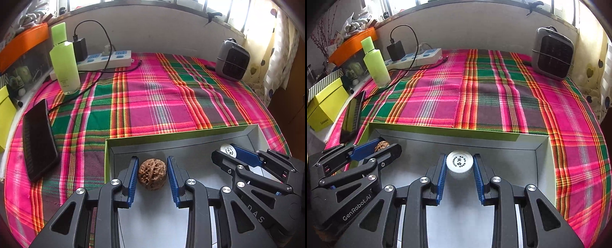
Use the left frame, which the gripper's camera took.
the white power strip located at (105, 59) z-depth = 248 mm.
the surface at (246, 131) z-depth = 160 mm.
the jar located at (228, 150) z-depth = 129 mm.
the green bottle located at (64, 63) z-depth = 144 mm.
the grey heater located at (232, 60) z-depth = 252 mm.
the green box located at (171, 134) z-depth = 121 mm.
